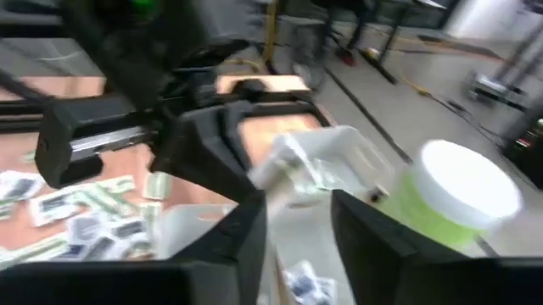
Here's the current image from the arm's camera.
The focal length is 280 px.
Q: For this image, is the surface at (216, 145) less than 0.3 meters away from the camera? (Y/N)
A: Y
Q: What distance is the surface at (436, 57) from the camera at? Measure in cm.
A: 382.0 centimeters
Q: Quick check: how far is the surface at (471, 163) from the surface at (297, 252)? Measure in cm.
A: 26.3 centimeters
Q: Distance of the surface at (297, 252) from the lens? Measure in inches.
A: 16.6 inches
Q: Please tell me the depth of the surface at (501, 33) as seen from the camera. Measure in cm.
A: 423.1 centimeters
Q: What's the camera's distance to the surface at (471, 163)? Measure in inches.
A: 12.4 inches
